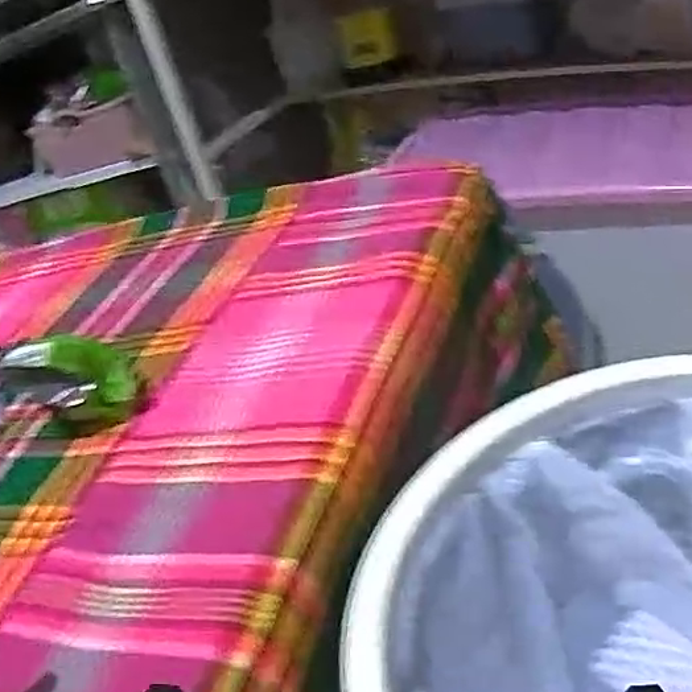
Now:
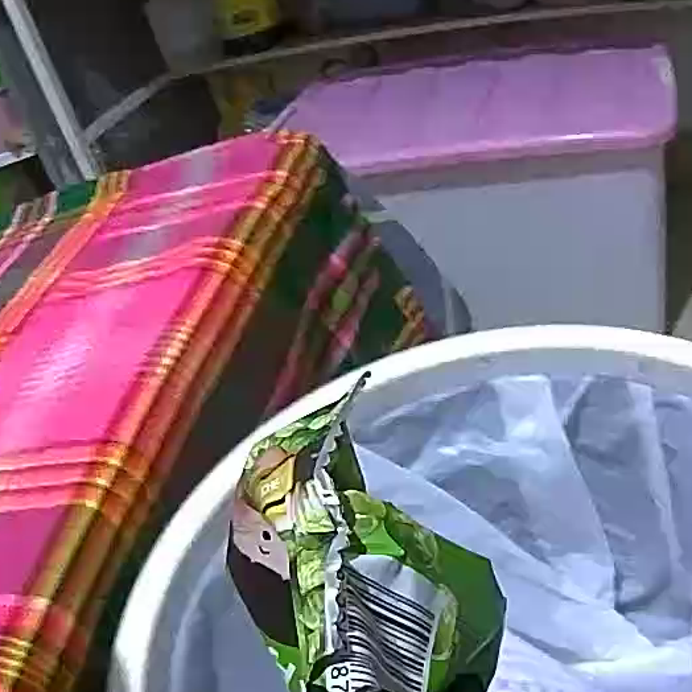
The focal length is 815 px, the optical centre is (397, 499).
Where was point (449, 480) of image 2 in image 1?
[632, 487]
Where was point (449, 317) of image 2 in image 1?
[587, 349]
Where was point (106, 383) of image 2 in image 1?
[320, 374]
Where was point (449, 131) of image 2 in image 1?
[570, 174]
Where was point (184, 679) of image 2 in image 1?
[409, 647]
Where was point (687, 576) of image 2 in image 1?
out of view
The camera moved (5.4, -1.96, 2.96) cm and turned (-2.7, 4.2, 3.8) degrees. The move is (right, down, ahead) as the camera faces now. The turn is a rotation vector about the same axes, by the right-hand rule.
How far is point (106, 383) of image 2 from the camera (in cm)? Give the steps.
Match in image 1: (320, 374)
Lens distortion: too large to triangulate
Depth by eye: about 29.9 cm
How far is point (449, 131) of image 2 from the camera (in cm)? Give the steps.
Match in image 1: (570, 174)
Lens distortion: too large to triangulate
Depth by eye: about 86.9 cm
